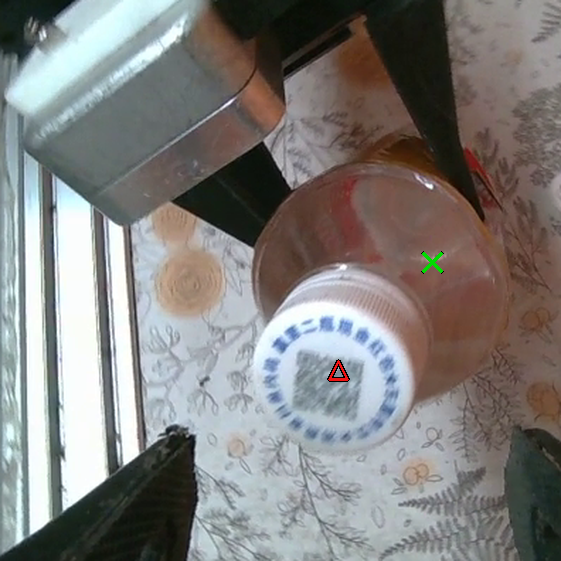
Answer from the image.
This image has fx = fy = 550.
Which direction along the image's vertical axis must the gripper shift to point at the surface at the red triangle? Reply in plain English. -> Go up to aim at the surface at the red triangle.
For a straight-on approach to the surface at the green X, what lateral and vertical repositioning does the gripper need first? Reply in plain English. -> 0.019 m right and 0.017 m up, roughly.
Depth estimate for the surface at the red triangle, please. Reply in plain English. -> Approximately 0.094 m.
